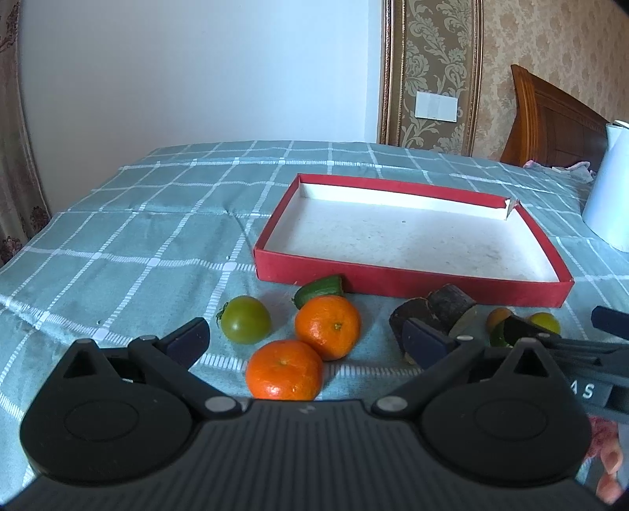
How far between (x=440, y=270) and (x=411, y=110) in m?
0.735

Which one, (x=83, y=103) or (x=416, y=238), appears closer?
(x=416, y=238)

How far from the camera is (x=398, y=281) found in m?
0.223

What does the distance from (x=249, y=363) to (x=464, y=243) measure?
27.3cm

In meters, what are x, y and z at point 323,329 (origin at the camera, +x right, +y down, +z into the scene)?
(0.010, 0.049, 0.172)

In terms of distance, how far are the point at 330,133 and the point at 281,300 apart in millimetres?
783

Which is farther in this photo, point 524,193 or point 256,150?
point 256,150

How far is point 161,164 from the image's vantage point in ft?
1.782

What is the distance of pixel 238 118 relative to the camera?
0.820 metres

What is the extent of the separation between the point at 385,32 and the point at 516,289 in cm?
79.9

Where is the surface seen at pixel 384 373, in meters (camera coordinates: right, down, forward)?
(0.052, 0.083, 0.177)

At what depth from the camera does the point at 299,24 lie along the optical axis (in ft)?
2.248

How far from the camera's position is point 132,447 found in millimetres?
40

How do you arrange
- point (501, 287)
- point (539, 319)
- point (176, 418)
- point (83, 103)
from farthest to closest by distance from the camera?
1. point (83, 103)
2. point (501, 287)
3. point (539, 319)
4. point (176, 418)

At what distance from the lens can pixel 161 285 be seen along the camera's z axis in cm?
24.7

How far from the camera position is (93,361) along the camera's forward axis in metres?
0.069

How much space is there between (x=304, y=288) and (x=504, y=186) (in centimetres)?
50.0

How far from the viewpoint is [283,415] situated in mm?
57

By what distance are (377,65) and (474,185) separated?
1.694 feet

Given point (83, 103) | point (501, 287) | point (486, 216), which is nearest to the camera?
point (501, 287)

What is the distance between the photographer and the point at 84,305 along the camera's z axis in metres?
0.217

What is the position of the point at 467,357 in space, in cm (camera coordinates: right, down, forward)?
(5.1, 3.4, 7.8)

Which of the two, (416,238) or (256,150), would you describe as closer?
(416,238)
